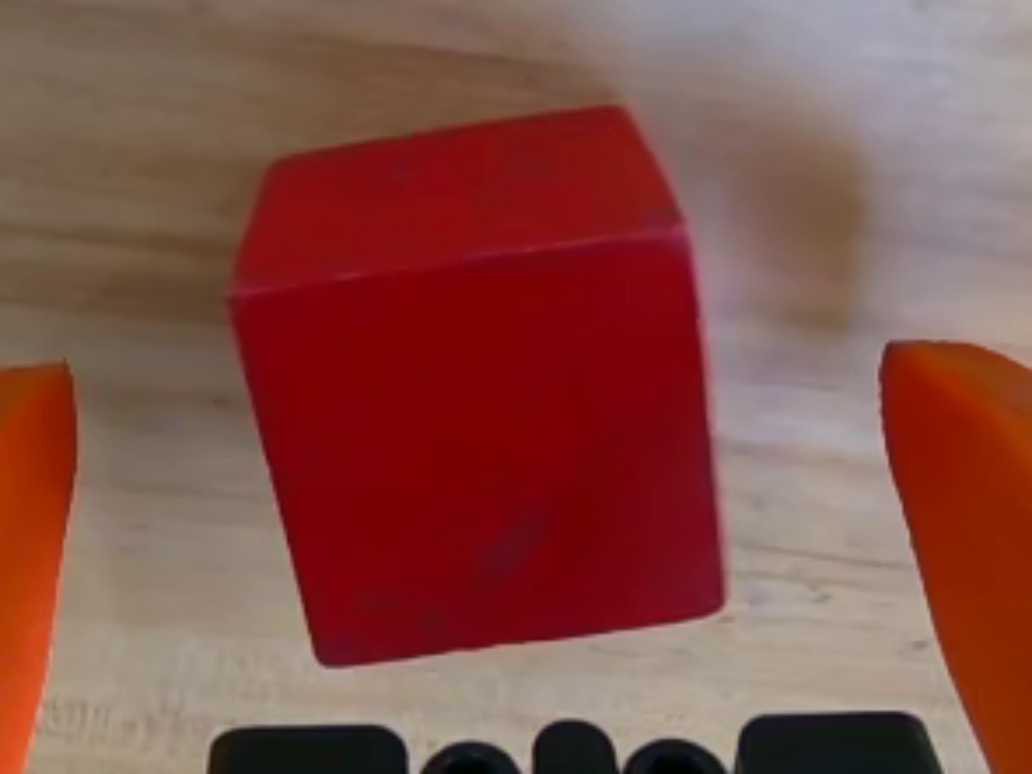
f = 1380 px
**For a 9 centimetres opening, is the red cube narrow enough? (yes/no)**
yes

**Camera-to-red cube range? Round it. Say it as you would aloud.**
twelve centimetres

